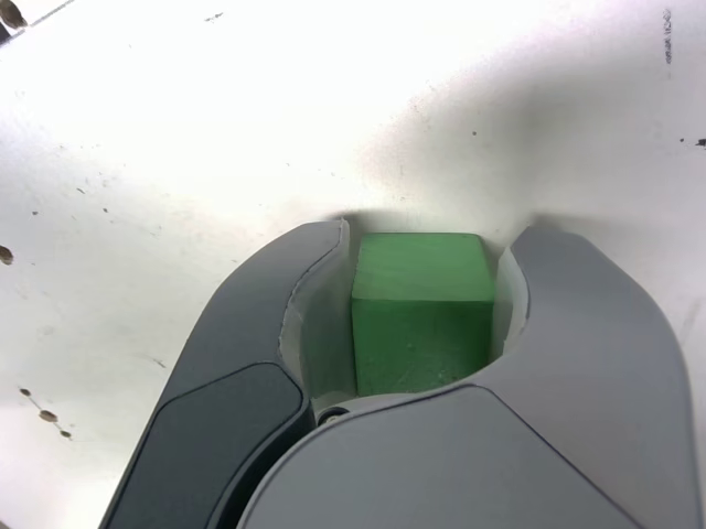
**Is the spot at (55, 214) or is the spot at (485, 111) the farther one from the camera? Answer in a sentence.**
The farther one is the spot at (55, 214).

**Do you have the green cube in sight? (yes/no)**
yes

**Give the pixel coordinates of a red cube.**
No red cube in view, so I can't say.

